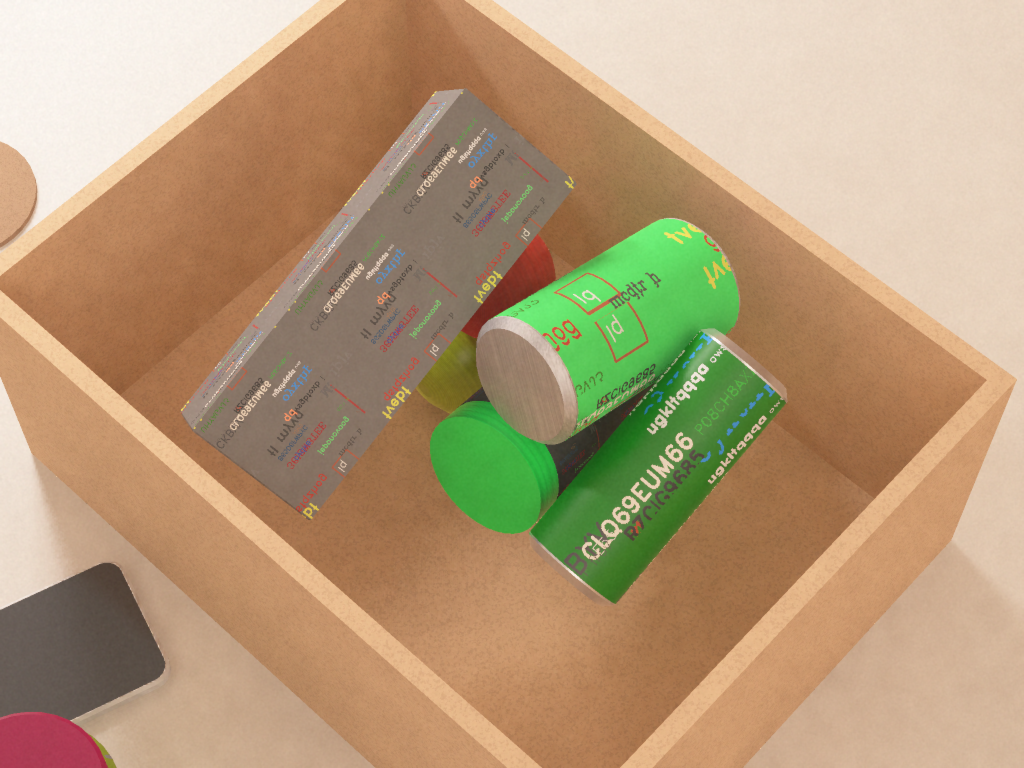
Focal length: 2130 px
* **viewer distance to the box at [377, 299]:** 99.2 cm
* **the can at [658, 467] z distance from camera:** 97.8 cm
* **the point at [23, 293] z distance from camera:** 104.1 cm
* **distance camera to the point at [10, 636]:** 109.7 cm
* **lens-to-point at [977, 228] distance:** 123.7 cm
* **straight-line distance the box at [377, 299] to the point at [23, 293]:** 18.3 cm
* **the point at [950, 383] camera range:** 101.3 cm
